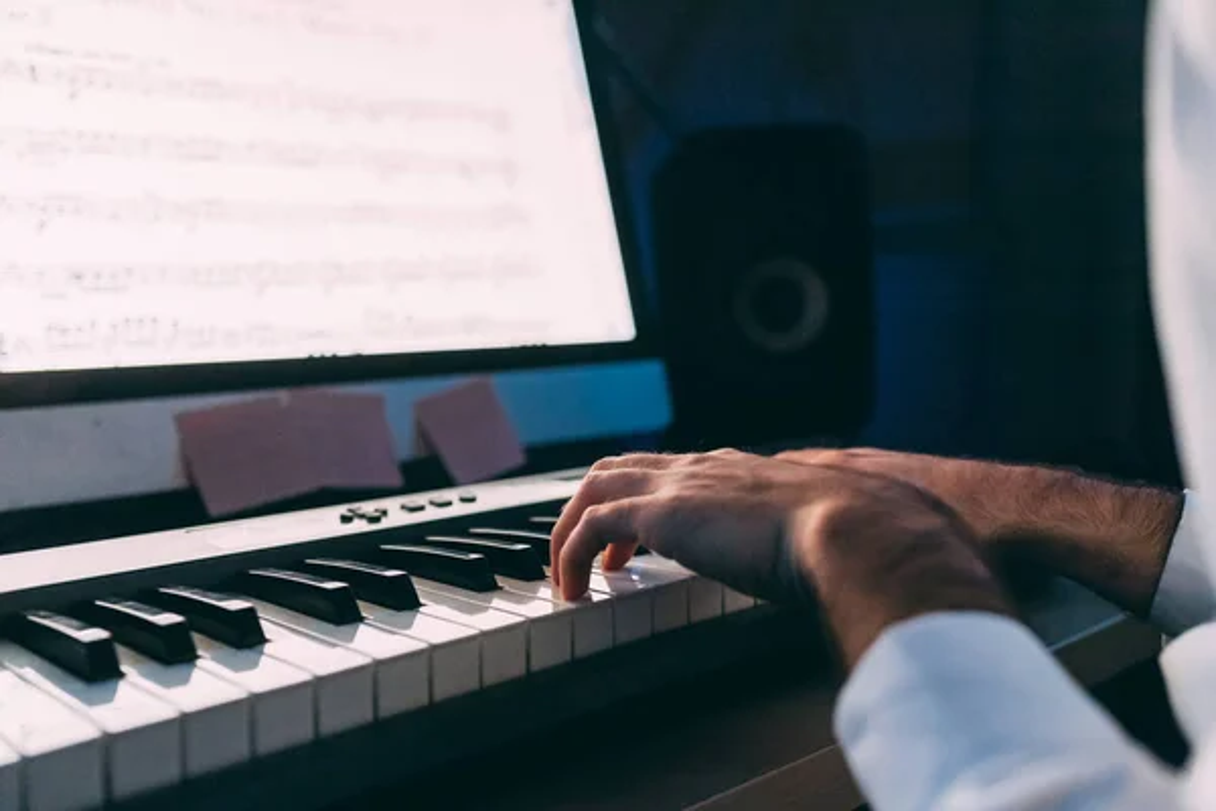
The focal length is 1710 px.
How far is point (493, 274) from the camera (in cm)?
125.1
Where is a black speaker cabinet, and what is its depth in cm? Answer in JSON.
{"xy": [765, 284], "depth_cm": 149.0}
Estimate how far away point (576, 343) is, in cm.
130.2
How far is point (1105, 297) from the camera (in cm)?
172.4
